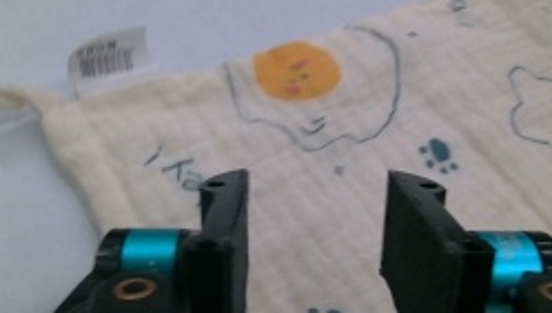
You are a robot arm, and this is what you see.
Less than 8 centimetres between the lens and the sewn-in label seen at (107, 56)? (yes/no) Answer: no
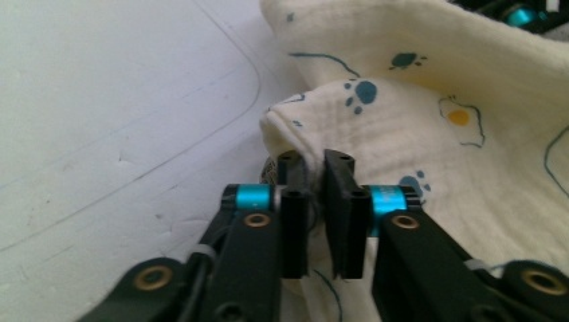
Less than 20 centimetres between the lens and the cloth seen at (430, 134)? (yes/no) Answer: yes
